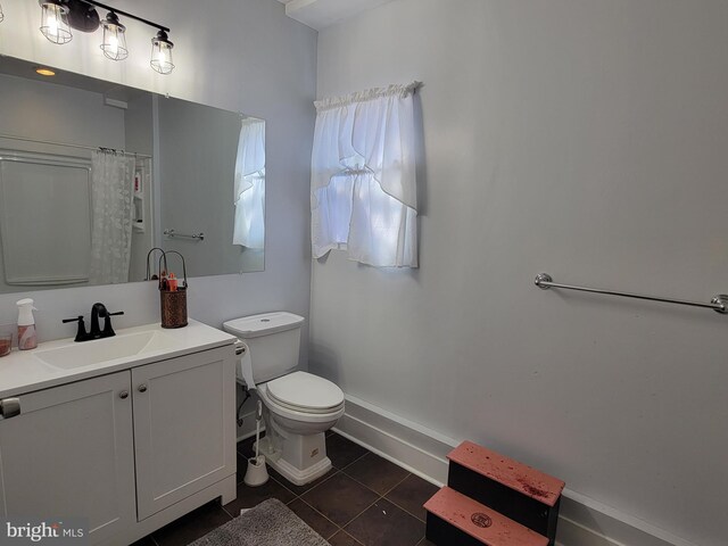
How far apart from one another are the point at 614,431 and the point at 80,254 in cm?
227

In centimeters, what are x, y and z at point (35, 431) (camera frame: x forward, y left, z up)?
(123, 103, -50)

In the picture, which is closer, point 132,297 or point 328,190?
point 132,297

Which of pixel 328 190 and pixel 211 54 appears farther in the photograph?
pixel 328 190

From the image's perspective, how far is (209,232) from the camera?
2.09 m

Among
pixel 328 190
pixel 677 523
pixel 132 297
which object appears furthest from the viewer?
pixel 328 190

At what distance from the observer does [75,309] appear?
5.36 feet

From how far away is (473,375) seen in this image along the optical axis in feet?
6.24

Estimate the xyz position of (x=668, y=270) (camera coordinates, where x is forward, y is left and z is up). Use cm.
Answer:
(138, -107, 1)

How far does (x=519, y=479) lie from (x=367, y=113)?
1.89m

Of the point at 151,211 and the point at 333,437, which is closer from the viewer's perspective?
the point at 151,211

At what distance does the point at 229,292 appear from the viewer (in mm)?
2193

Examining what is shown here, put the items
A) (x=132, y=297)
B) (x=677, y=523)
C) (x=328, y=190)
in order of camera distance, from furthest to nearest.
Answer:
(x=328, y=190) > (x=132, y=297) > (x=677, y=523)

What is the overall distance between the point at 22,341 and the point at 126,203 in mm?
679

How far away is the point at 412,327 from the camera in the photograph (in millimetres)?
2129

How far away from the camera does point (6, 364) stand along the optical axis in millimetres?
1335

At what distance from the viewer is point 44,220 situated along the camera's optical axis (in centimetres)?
154

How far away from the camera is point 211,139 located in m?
2.05

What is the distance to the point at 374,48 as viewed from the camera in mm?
2172

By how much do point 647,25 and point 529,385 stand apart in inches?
56.2

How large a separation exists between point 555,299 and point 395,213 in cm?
87

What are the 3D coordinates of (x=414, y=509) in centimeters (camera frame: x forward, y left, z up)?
(184, -24, -111)

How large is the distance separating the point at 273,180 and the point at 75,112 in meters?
0.99
